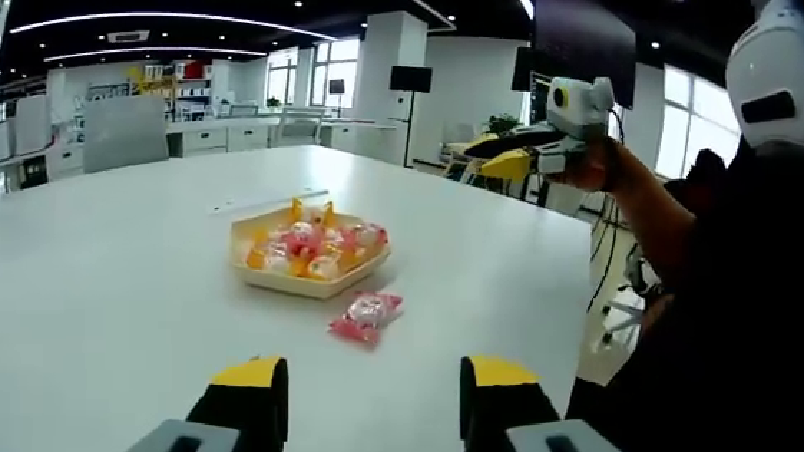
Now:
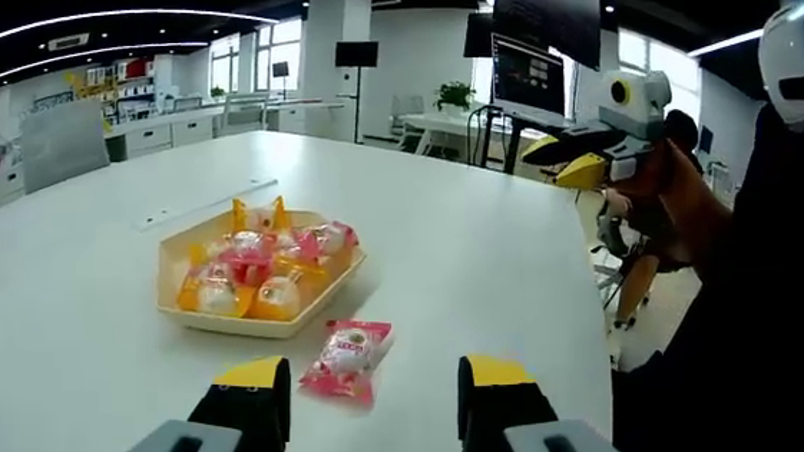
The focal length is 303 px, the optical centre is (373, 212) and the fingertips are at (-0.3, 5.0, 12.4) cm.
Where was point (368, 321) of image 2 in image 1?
[386, 294]
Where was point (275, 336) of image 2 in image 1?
[315, 295]
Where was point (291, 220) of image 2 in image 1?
[338, 220]
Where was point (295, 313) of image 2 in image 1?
[334, 277]
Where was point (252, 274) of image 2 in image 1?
[305, 253]
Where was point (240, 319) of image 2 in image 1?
[294, 277]
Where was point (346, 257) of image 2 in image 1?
[376, 250]
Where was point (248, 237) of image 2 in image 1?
[304, 226]
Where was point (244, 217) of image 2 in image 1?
[300, 213]
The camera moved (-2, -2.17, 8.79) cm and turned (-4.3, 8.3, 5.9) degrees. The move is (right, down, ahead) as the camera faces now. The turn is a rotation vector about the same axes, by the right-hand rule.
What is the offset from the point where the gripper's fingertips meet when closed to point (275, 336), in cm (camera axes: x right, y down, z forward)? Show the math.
In image 1: (315, 295)
Lens distortion: too large to triangulate
Depth by eye ≈ 20.6 cm
Right of the camera ≈ -7.3 cm
Down from the camera ≈ 9.3 cm
Offset = (right, down, depth) - fingertips = (-7.3, 9.3, 20.6) - (-0.3, 5.0, 12.4) = (-7.0, 4.3, 8.2) cm
Is that point where the fingertips would close? no
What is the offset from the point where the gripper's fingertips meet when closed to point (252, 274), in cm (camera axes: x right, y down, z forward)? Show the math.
In image 1: (305, 253)
Lens distortion: too large to triangulate
Depth by eye ≈ 24.0 cm
Right of the camera ≈ -10.2 cm
Down from the camera ≈ 5.3 cm
Offset = (right, down, depth) - fingertips = (-10.2, 5.3, 24.0) - (-0.3, 5.0, 12.4) = (-9.9, 0.3, 11.6) cm
Is that point where the fingertips would close? no
